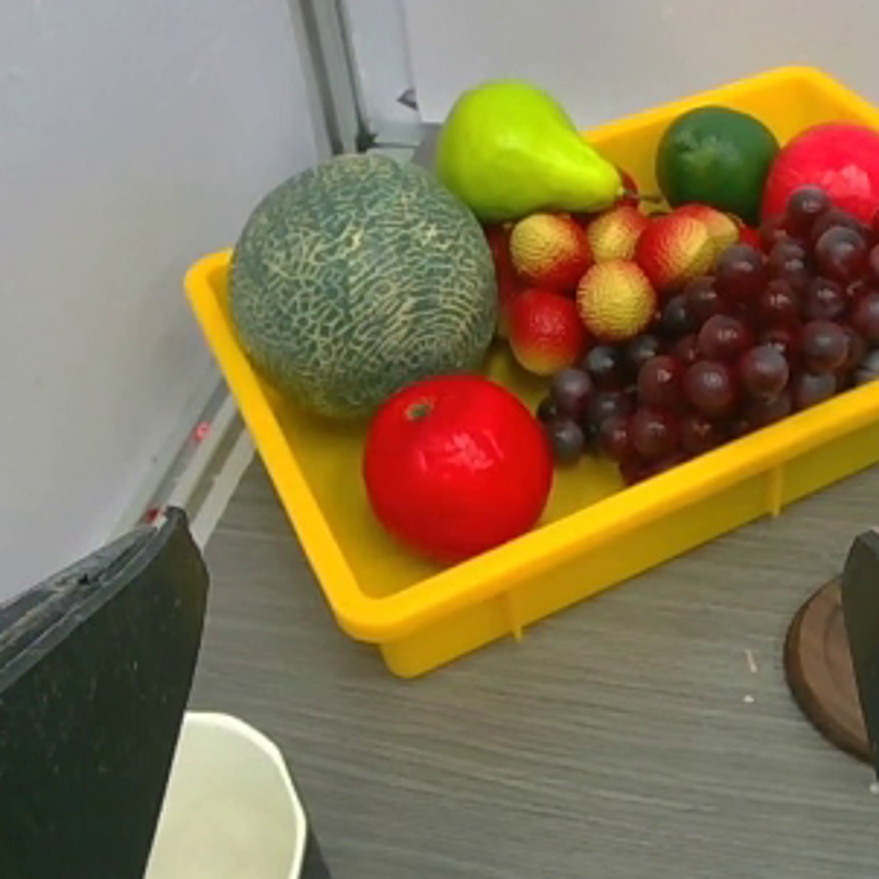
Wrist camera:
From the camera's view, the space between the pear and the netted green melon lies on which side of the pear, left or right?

Left

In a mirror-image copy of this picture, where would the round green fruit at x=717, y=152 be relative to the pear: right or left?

Left

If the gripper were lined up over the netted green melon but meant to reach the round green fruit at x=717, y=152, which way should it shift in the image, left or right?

Right

